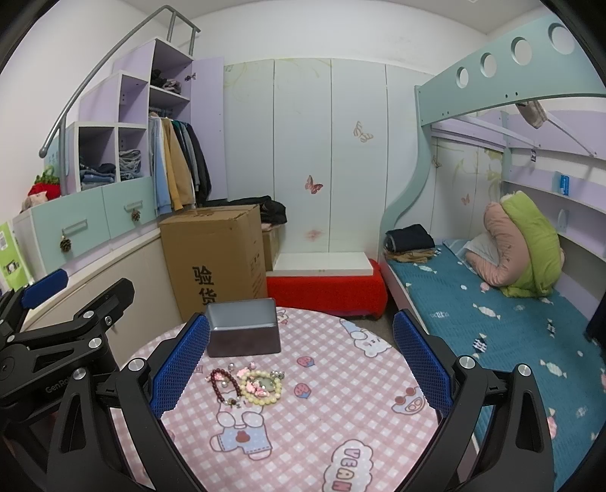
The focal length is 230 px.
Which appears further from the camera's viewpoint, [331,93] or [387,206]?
[387,206]

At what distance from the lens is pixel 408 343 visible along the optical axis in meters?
0.09

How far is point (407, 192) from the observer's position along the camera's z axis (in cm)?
153.7

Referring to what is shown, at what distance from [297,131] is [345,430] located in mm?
1638

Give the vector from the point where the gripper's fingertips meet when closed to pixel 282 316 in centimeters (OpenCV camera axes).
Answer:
(-4.0, 11.4, 39.9)

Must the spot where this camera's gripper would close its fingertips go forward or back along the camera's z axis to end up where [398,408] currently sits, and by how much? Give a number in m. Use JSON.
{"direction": "forward", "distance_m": 0.145}

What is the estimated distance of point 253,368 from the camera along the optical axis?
375 mm

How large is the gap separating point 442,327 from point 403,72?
1.71 meters

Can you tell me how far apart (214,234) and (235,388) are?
76.7 centimetres

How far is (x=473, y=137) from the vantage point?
130.7 cm

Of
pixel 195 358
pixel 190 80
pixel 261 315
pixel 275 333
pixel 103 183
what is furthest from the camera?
pixel 190 80

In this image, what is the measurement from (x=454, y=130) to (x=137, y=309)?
2284 mm

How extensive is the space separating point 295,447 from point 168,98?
1815mm

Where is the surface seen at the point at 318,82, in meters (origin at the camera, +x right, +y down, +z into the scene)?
(0.135, -1.191, 1.331)

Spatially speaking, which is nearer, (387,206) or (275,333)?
(275,333)

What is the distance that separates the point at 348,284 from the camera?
4.744ft

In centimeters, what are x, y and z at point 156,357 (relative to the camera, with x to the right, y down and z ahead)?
(-5.4, 4.0, 7.0)

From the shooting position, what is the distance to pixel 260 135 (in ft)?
4.92

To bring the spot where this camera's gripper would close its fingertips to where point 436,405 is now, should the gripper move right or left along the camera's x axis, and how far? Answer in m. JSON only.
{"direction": "right", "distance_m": 0.048}

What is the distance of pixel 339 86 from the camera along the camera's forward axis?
1329mm

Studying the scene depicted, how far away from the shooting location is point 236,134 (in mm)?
1500

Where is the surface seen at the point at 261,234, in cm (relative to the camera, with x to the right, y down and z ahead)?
(-21.0, -9.5, 129.3)

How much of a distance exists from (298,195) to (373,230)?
61.2 centimetres

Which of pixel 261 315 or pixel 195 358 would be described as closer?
pixel 195 358

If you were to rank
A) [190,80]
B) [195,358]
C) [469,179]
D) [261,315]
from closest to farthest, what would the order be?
[195,358]
[261,315]
[190,80]
[469,179]

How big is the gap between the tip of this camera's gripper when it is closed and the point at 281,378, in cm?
28.9

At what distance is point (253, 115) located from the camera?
4.744ft
